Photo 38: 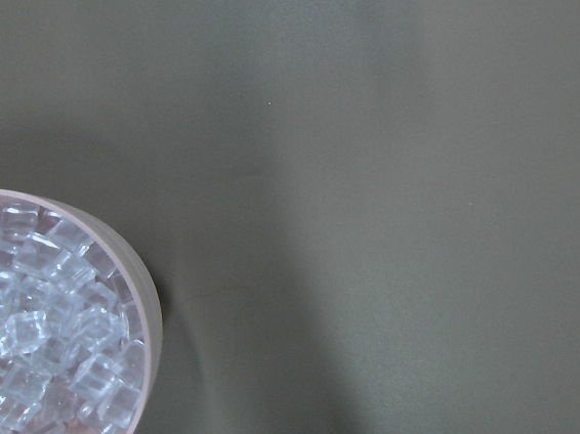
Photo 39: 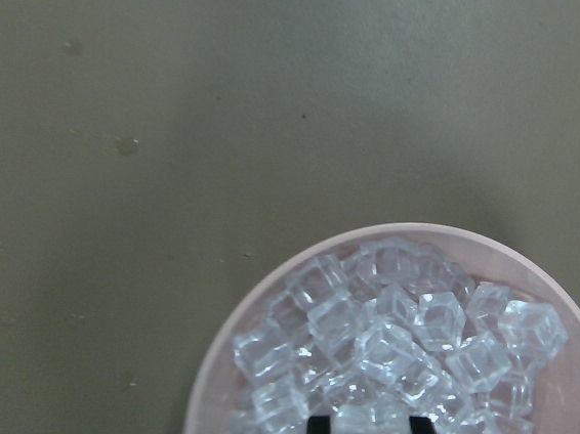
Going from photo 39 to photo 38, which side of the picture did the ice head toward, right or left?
left
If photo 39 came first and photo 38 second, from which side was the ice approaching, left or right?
right
